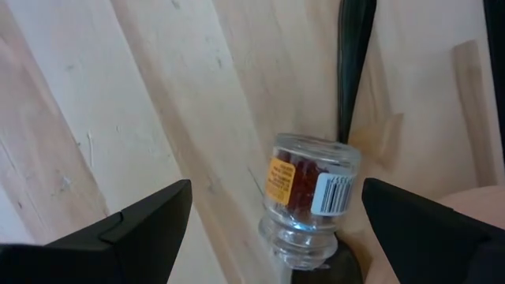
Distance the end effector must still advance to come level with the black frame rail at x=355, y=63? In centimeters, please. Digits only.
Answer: 4.7
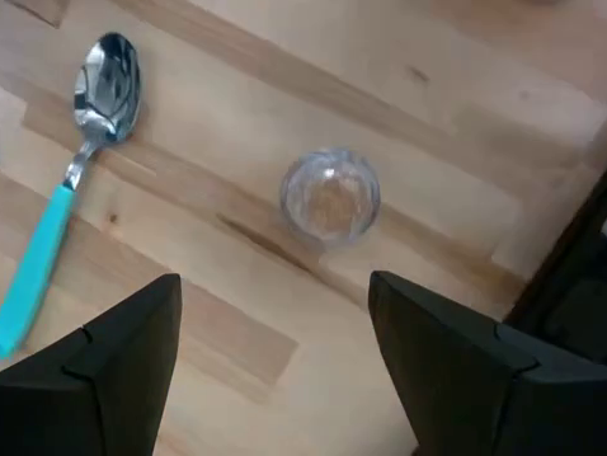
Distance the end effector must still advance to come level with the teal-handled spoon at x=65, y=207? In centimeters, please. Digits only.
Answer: 11.8
